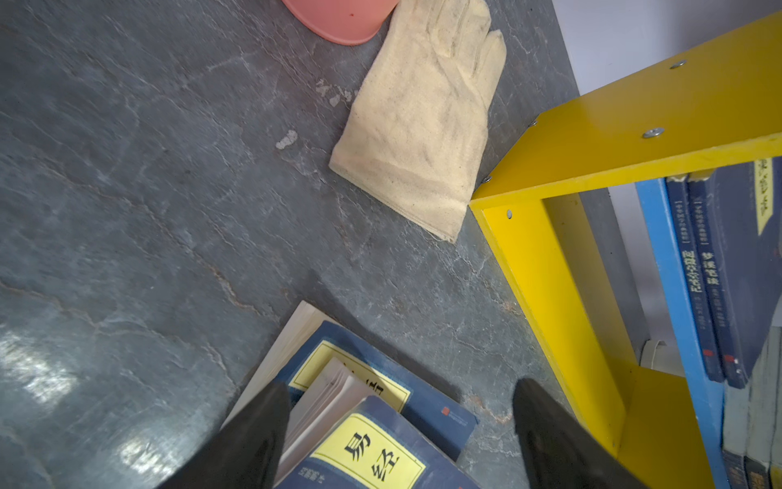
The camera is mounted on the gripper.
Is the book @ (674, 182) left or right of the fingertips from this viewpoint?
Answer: right
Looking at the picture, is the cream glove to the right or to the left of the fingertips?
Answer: right
